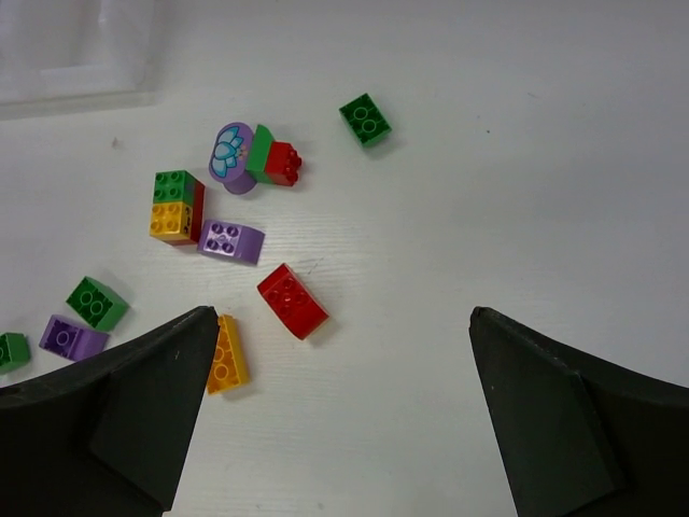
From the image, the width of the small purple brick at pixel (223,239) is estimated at 1.3 inches.
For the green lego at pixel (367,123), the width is 1.2 inches.
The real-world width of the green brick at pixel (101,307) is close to 1.4 inches.
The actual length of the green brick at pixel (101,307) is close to 2.1 inches.
